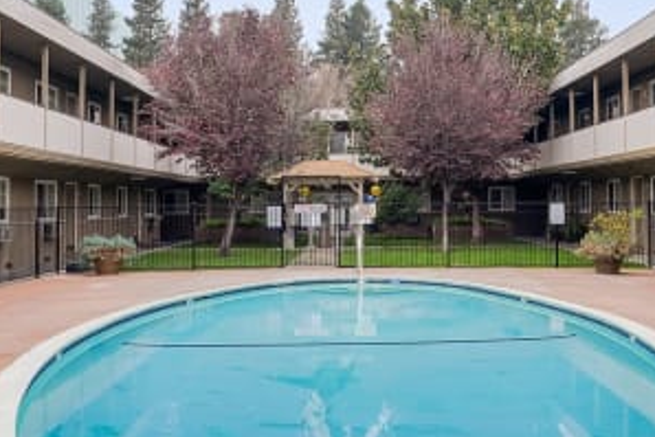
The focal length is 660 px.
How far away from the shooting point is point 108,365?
9031mm

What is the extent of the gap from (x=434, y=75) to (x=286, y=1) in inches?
2237

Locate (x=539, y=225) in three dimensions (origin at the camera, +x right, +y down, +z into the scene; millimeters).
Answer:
(10714, 319, 33231)

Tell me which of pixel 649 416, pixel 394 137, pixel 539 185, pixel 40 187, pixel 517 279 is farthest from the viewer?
pixel 539 185

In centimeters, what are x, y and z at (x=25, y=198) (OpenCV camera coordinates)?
(-912, -61, 2017)

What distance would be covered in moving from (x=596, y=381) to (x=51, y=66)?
19.6 m

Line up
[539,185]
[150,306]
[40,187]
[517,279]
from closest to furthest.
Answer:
[150,306], [517,279], [40,187], [539,185]

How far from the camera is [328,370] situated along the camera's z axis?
28.8 ft

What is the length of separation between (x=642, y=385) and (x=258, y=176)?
17465mm

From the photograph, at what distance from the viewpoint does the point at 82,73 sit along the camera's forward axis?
2077cm

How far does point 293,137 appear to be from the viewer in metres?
26.1

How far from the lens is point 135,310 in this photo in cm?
1168

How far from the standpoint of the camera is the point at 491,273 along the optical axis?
1750 centimetres

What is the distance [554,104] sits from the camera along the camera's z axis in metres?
32.2

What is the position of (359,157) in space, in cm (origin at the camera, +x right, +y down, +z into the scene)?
(173, -332, 3557)

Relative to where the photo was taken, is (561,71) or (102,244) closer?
(102,244)

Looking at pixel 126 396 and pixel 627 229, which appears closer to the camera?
pixel 126 396

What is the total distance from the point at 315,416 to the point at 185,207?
28712 millimetres

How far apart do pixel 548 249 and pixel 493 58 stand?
7.64 m

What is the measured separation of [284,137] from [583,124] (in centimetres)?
1485

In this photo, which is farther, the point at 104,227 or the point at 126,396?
the point at 104,227

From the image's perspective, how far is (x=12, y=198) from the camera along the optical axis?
19.4 metres

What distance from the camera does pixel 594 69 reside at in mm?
23109
